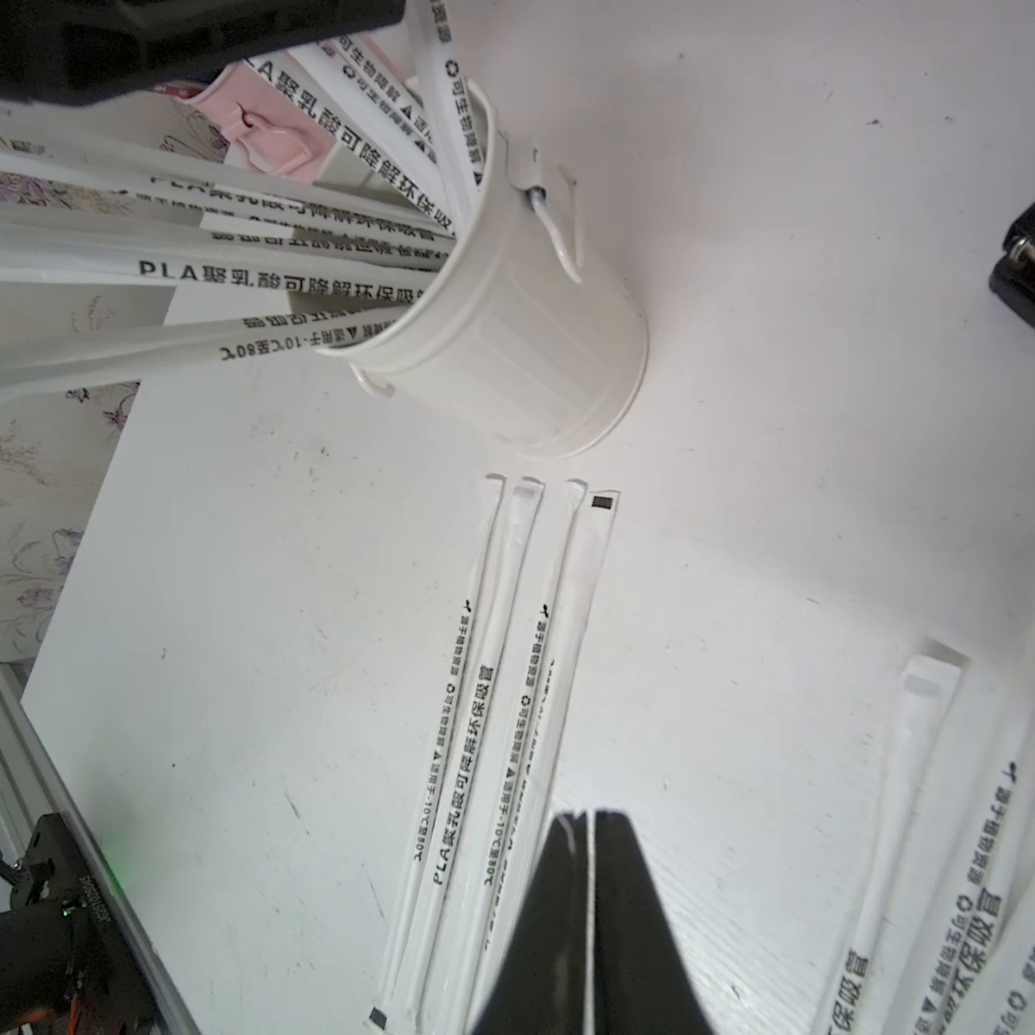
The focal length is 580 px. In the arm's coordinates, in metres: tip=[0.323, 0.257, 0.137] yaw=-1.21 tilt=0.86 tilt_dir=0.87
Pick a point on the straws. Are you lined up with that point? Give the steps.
Straws: pixel (245, 226)
Where the gripper would land if lowered vertically: (764, 758)
Offset right in the image ≈ -0.132 m
Offset up in the image ≈ 0.164 m
Image right, in the arm's axes = (cos(yaw), sin(yaw)) = (cos(-1.21), sin(-1.21)) = (0.353, -0.936)
Image up, in the arm's axes = (-sin(yaw), cos(yaw)) = (0.936, 0.353)
Move = offset right * image right + offset up * image up = -0.132 * (0.353, -0.936) + 0.164 * (0.936, 0.353) = (0.107, 0.181) m
New position = tip + move = (0.323, 0.257) + (0.107, 0.181) = (0.430, 0.438) m
Distance to move = sqrt(0.107^2 + 0.181^2) = 0.210 m
Lined up (within 0.02 m)? 0.210 >= 0.02, so no
